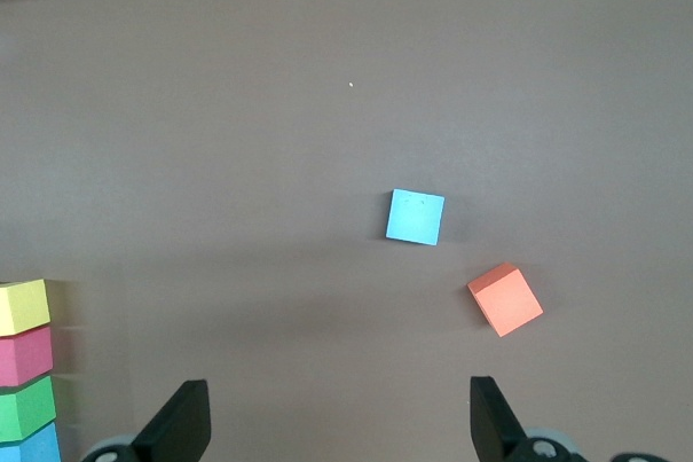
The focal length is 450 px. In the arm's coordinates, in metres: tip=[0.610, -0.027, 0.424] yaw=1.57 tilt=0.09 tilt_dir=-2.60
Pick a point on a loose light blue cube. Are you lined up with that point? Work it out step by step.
Loose light blue cube: at (415, 217)
Spot straight below the gripper: (373, 257)
Gap right in the picture ≈ 0.052 m
Gap up in the picture ≈ 0.054 m
Picture right, in the arm's axes = (cos(yaw), sin(yaw)) = (cos(1.57), sin(1.57)) = (0.001, 1.000)
Picture up, in the arm's axes = (-sin(yaw), cos(yaw)) = (-1.000, 0.001)
Move = gap right × picture right + gap up × picture up = 0.052 × (0.001, 1.000) + 0.054 × (-1.000, 0.001) = (-0.054, 0.052) m
Goal = tip + move = (0.610, -0.027) + (-0.054, 0.052) = (0.556, 0.025) m
Length of the move = √((-0.054)² + 0.052²) = 0.075 m
Lined up (within 0.02 m)? 0.075 ≥ 0.02, so no
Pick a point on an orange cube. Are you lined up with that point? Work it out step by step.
Orange cube: at (505, 300)
Spot straight below the gripper: (373, 257)
Gap right in the picture ≈ 0.160 m
Gap up in the picture ≈ -0.048 m
Picture right, in the arm's axes = (cos(yaw), sin(yaw)) = (cos(1.57), sin(1.57)) = (0.001, 1.000)
Picture up, in the arm's axes = (-sin(yaw), cos(yaw)) = (-1.000, 0.001)
Move = gap right × picture right + gap up × picture up = 0.160 × (0.001, 1.000) + (-0.048) × (-1.000, 0.001) = (0.048, 0.160) m
Goal = tip + move = (0.610, -0.027) + (0.048, 0.160) = (0.658, 0.133) m
Length of the move = √(0.048² + 0.160²) = 0.167 m
Lined up (within 0.02 m)? 0.167 ≥ 0.02, so no
